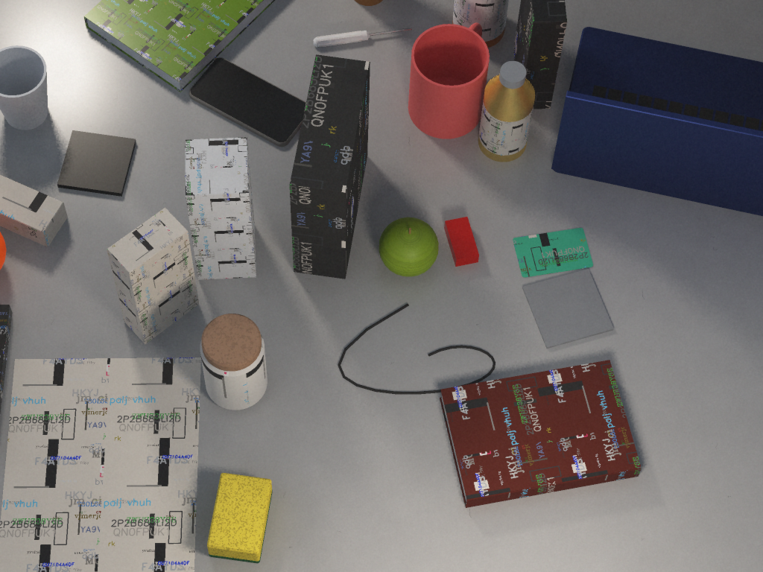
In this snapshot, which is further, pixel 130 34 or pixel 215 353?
pixel 130 34

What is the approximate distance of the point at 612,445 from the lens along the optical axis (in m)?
1.869

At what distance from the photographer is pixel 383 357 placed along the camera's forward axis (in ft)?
6.366

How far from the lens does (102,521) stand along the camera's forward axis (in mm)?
1839

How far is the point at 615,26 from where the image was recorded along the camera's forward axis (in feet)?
7.114

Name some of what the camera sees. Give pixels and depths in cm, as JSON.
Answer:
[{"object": "box", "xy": [220, 207], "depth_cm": 184.1}, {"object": "cup", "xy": [23, 87], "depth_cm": 208.3}]

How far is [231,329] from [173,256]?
10.1 centimetres

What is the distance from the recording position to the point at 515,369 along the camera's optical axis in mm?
1937

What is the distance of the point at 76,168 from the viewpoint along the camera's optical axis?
2.041 meters

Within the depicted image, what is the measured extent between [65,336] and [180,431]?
0.590 ft

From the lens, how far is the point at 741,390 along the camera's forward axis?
1.931 meters

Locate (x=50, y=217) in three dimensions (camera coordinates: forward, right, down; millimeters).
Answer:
(1976, -384, -79)

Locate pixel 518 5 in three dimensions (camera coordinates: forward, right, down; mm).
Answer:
(2181, 175, -359)

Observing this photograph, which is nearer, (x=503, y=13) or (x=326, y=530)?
(x=326, y=530)

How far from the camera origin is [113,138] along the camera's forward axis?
2.063 m

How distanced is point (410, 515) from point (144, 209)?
49.3 centimetres

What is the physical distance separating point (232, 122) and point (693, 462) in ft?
2.259

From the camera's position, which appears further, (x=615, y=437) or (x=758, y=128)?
(x=758, y=128)
